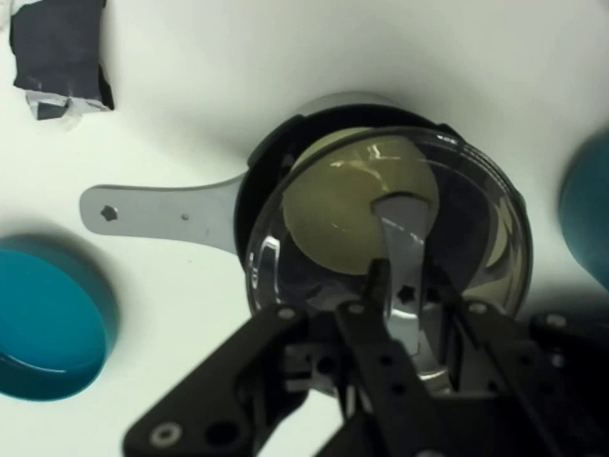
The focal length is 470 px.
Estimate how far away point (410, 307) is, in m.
0.161
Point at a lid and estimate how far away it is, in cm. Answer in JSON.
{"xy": [394, 194], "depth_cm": 17.5}
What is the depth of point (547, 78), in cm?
25.5
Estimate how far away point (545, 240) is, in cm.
29.1
